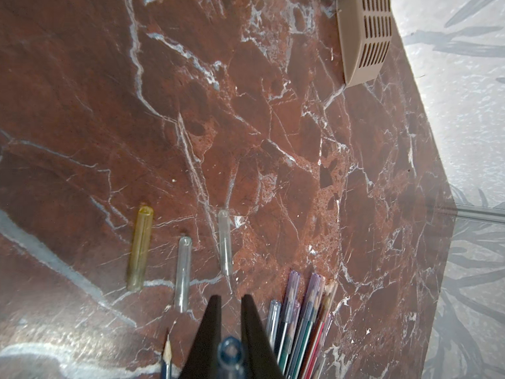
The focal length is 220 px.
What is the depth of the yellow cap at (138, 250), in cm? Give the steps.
True size ≈ 5.2 cm
Opposite edges: (132, 291), (146, 205)
Size in pixels = √((146 − 132)² + (291 − 205)²) = 87 px
Distance = focal length × true size / size in pixels = 220 × 5.2 / 87 = 13.1 cm
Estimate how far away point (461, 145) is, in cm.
50.8
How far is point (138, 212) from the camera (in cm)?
13.8
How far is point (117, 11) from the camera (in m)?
0.125
